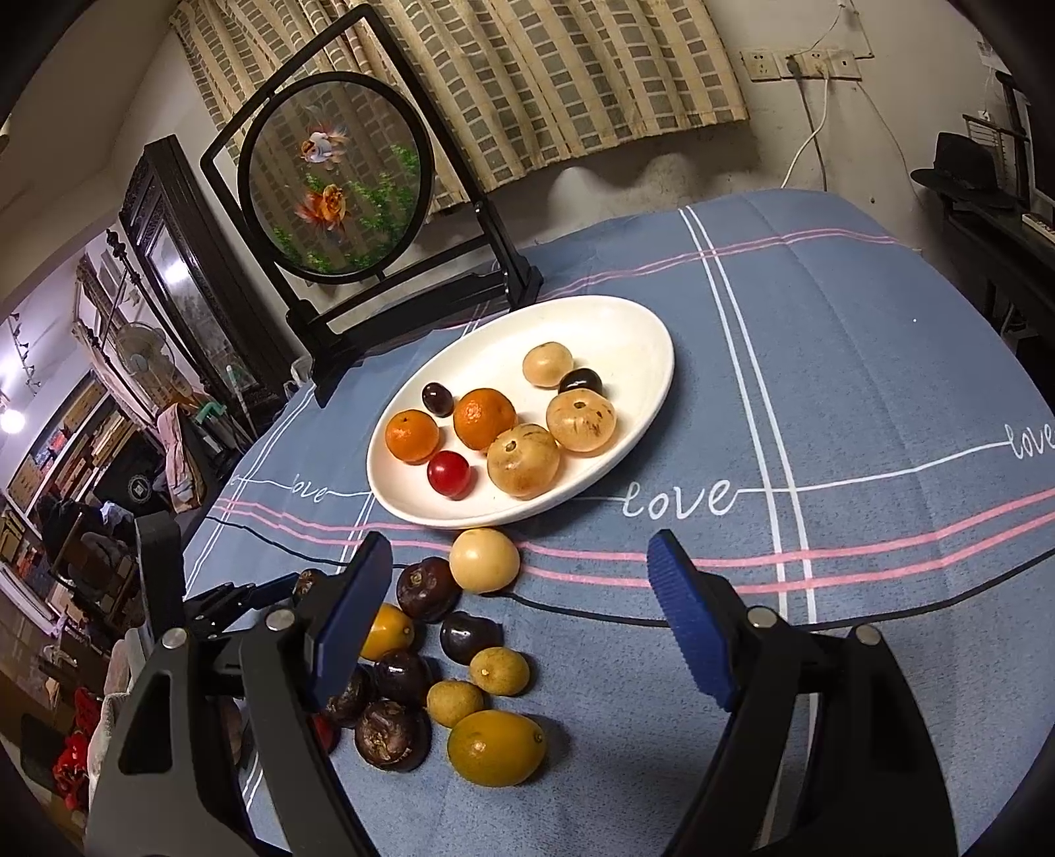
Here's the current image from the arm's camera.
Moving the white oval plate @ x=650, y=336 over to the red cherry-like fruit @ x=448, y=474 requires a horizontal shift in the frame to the left.
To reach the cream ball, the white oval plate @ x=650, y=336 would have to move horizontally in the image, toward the left.
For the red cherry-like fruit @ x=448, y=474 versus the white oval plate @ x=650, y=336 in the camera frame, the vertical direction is down.
